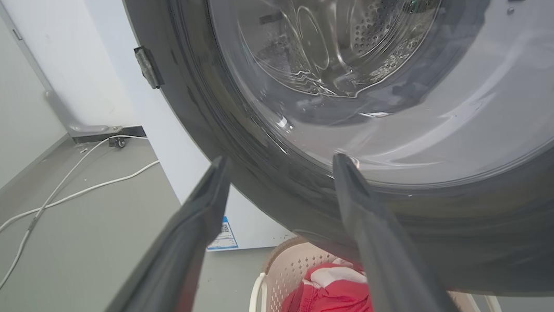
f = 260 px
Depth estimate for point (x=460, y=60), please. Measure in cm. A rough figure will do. 32 centimeters
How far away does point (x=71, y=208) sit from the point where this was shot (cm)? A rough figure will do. 82 centimeters
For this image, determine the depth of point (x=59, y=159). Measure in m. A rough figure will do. 1.02 meters
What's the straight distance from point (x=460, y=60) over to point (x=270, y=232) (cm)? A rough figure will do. 44 centimeters
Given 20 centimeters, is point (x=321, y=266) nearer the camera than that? no
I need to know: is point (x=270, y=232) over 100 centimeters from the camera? no
